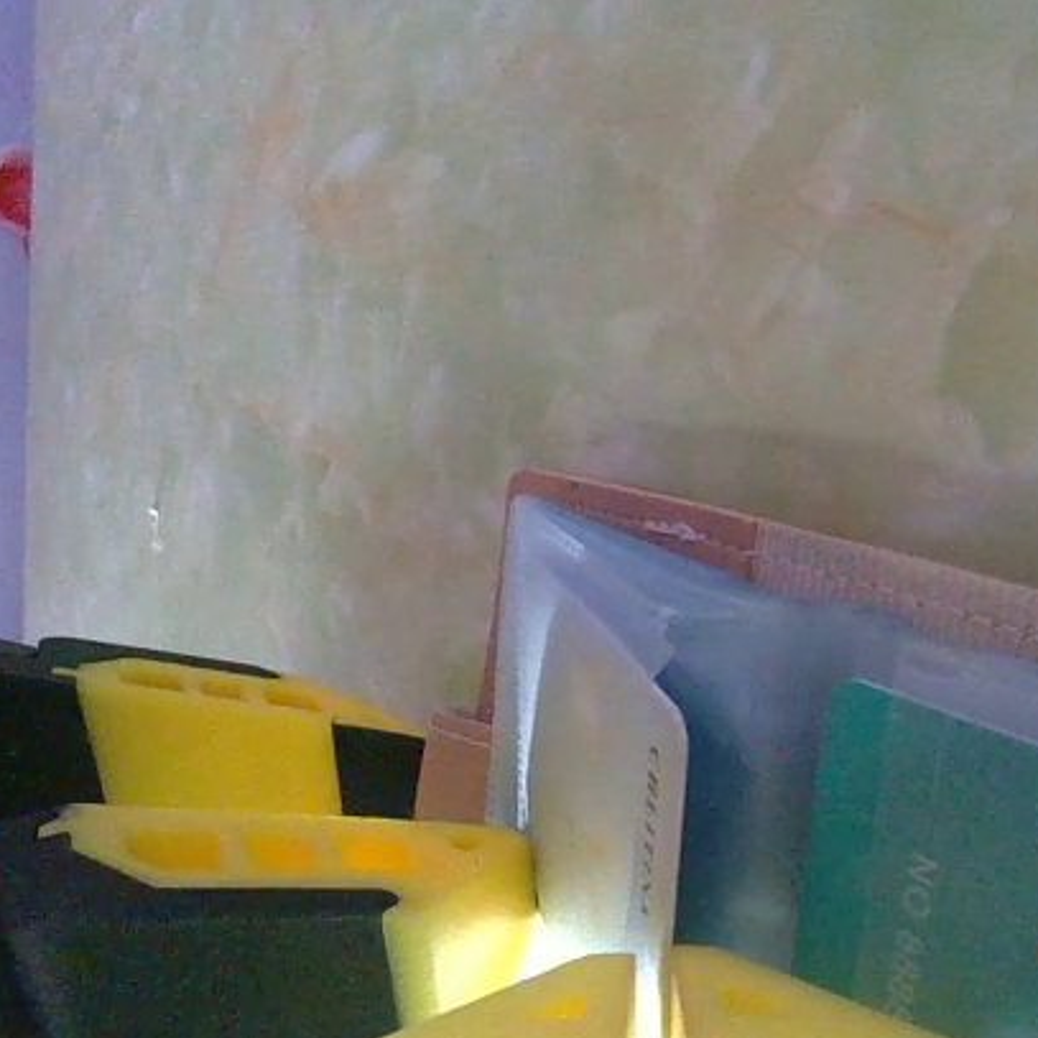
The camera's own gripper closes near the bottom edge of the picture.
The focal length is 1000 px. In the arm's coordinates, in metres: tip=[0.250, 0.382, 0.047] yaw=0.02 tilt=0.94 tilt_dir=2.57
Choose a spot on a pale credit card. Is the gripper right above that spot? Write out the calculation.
Pale credit card: pixel (615, 774)
Where the gripper would land: (744, 967)
Gap right in the picture ≈ -0.016 m
Gap up in the picture ≈ 0.018 m
Picture right, in the arm's axes = (cos(yaw), sin(yaw)) = (cos(0.02), sin(0.02)) = (1.000, 0.020)
Picture up, in the arm's axes = (-sin(yaw), cos(yaw)) = (-0.020, 1.000)
Move = gap right × picture right + gap up × picture up = -0.016 × (1.000, 0.020) + 0.018 × (-0.020, 1.000) = (-0.016, 0.018) m
Target = tip + move = (0.250, 0.382) + (-0.016, 0.018) = (0.234, 0.400) m
Length of the move = √((-0.016)² + 0.018²) = 0.024 m
Lined up (within 0.02 m)? 0.024 ≥ 0.02, so no
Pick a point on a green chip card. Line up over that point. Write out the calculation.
Green chip card: pixel (1036, 939)
Where the gripper would land: (744, 967)
Gap right in the picture ≈ 0.031 m
Gap up in the picture ≈ 0.008 m
Picture right, in the arm's axes = (cos(yaw), sin(yaw)) = (cos(0.02), sin(0.02)) = (1.000, 0.020)
Picture up, in the arm's axes = (-sin(yaw), cos(yaw)) = (-0.020, 1.000)
Move = gap right × picture right + gap up × picture up = 0.031 × (1.000, 0.020) + 0.008 × (-0.020, 1.000) = (0.031, 0.009) m
Target = tip + move = (0.250, 0.382) + (0.031, 0.009) = (0.281, 0.391) m
Length of the move = √(0.031² + 0.009²) = 0.032 m
Lined up before moving (within 0.02 m)? 0.032 ≥ 0.02, so no
